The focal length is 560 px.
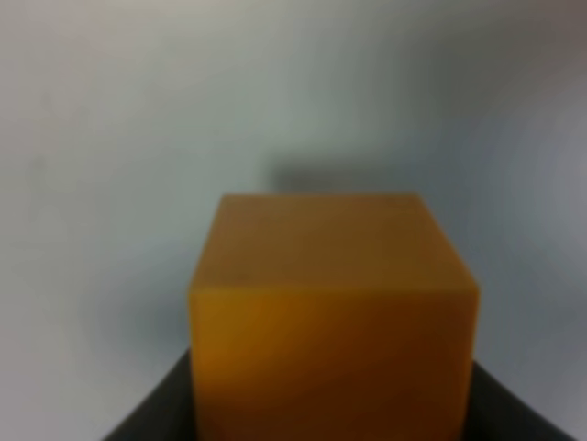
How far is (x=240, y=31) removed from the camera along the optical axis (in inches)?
5.31

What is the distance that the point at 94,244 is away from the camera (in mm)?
151

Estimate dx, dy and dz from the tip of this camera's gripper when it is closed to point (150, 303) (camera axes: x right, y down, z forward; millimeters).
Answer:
(-44, -6, 39)

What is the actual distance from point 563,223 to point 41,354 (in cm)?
15.3

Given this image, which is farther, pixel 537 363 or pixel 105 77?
pixel 105 77

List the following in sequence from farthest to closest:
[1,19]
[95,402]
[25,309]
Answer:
[25,309] > [1,19] > [95,402]

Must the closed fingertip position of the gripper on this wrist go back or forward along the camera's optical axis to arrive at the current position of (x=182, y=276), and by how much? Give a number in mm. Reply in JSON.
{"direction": "forward", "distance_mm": 37}

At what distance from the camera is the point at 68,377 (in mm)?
172

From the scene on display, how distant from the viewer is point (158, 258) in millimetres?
154

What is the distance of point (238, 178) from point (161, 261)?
0.03m

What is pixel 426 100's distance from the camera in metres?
0.14

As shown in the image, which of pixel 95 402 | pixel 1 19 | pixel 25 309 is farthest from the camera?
pixel 25 309

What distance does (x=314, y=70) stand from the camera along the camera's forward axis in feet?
0.46

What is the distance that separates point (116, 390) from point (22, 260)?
2.70 inches

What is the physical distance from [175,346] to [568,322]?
119mm

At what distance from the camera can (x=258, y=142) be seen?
5.70 inches

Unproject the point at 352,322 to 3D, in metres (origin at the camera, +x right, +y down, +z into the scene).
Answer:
(0.009, 0.016, 0.090)

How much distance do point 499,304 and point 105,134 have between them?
0.12 meters

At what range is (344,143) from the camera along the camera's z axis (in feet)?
0.48

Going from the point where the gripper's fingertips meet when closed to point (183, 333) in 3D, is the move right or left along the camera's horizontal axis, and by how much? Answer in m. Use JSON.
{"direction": "left", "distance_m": 0.036}

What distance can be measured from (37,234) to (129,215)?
2.5 cm

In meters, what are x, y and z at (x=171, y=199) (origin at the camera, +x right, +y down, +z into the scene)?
(-0.033, -0.006, 0.148)

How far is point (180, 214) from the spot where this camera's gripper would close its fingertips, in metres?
0.06

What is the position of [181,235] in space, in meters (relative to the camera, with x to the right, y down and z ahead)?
(-0.031, 0.004, 0.152)

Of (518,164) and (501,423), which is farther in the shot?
(518,164)

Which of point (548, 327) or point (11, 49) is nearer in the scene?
point (11, 49)

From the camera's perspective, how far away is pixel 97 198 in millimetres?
147
